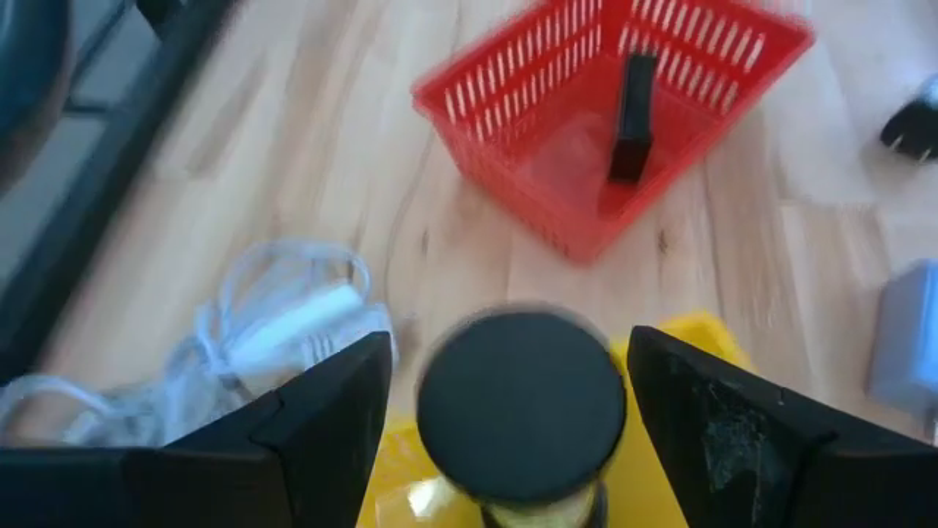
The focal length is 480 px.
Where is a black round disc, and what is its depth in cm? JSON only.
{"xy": [522, 389], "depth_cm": 10.4}
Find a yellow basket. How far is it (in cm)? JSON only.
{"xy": [412, 499], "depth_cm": 18.4}
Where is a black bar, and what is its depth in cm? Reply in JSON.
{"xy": [47, 277], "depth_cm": 23.7}
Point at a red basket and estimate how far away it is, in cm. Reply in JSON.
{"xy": [519, 101], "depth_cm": 26.3}
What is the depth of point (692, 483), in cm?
8.1
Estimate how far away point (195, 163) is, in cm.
28.5
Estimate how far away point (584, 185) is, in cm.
24.9
